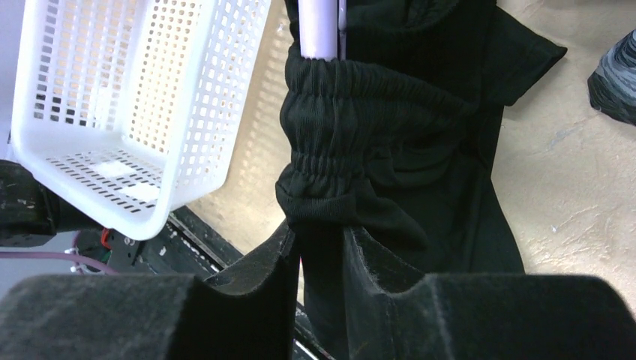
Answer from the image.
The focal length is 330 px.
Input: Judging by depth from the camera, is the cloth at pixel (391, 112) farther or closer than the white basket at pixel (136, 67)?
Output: Closer.
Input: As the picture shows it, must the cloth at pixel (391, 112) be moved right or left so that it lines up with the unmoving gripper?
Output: Left.
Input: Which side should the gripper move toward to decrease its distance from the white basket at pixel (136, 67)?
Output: Left.
